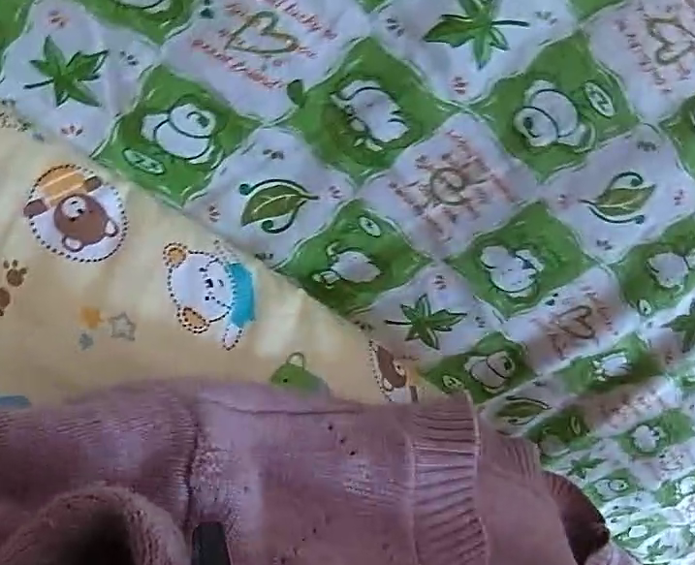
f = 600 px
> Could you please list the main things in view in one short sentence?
There is a pinkish knitted garment, a yellow fabric with cartoon animals, and a green-and-white checked fabric.
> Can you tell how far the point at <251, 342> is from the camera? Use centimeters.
roughly 20.8 cm
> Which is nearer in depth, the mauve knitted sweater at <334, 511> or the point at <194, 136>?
the mauve knitted sweater at <334, 511>
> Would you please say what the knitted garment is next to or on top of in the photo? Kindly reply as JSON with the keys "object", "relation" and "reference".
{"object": "knitted garment", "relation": "on or next to", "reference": "printed fabrics"}
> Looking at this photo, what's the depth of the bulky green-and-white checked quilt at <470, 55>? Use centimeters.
roughly 18.5 cm
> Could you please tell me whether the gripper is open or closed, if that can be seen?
It can't be clearly seen.
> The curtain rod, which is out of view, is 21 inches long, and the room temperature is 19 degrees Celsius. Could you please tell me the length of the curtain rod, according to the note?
The curtain rod is 21 inches long.
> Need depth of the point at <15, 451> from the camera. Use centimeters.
roughly 11.2 cm
